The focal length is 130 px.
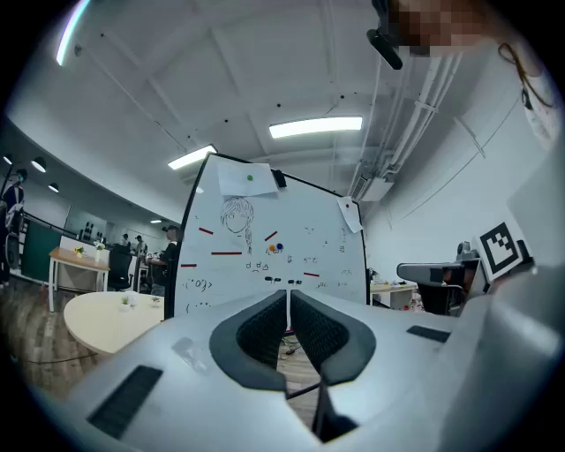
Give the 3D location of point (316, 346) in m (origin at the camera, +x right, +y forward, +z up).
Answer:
(0.022, 0.072, -0.084)

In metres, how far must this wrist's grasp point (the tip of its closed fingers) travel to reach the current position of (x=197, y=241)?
0.530

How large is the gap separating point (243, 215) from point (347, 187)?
3659mm

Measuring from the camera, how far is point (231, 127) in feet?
7.249

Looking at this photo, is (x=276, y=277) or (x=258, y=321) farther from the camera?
(x=276, y=277)

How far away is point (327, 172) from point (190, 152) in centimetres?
294.5

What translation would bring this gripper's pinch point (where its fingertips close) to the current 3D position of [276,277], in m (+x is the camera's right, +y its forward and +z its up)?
(-0.047, 0.492, -0.194)

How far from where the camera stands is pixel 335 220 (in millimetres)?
906

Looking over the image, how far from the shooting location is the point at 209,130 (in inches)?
85.87

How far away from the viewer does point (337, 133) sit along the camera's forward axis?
2.139m

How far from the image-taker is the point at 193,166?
2.860 meters

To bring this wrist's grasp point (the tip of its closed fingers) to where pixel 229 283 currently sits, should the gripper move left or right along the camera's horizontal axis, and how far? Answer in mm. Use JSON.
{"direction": "left", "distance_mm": 239}

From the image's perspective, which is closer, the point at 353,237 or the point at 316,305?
the point at 316,305

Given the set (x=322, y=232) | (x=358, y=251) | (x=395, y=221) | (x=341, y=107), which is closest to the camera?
(x=322, y=232)

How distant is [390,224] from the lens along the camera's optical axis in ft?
10.201

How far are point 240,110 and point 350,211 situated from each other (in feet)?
8.309

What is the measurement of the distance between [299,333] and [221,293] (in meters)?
0.508

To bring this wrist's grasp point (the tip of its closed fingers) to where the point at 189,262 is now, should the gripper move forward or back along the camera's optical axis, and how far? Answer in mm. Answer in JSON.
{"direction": "forward", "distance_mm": 344}

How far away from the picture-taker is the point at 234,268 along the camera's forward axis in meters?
0.530

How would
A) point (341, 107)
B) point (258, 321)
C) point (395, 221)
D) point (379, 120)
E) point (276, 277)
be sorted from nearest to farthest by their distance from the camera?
1. point (258, 321)
2. point (276, 277)
3. point (341, 107)
4. point (379, 120)
5. point (395, 221)

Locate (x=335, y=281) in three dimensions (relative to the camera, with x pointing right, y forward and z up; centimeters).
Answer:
(31.4, 75.6, -34.6)

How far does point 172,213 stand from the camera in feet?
10.867

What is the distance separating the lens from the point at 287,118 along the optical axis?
6.787 ft

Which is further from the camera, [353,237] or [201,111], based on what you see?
[201,111]

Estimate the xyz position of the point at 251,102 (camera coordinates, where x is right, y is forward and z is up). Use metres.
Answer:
(-0.584, 1.787, 2.120)

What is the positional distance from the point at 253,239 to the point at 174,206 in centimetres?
425.3

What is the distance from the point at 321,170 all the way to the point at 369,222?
2507mm
